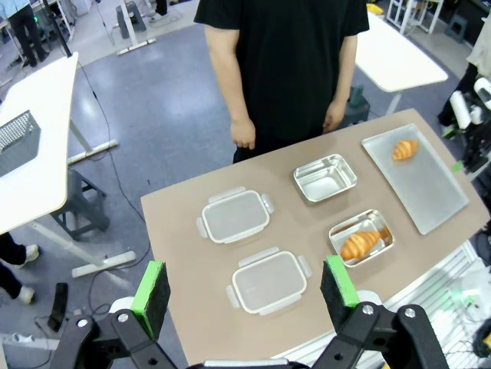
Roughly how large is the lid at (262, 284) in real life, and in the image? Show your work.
Real span ~ 19.0 cm
Edge pixels: (238, 295), (301, 269)
Apparent span = sqrt((301 - 238)**2 + (295 - 269)**2) = 68 px
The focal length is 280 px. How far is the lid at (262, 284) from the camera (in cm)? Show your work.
Depth = focal length * real span / apparent span = 280 * 19.0 / 68 = 78.2 cm
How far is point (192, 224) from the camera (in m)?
0.83
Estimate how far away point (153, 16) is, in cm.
335.2
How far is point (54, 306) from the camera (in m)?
1.43
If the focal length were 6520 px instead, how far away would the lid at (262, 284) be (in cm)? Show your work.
Depth = focal length * real span / apparent span = 6520 * 19.0 / 68 = 1821.8 cm
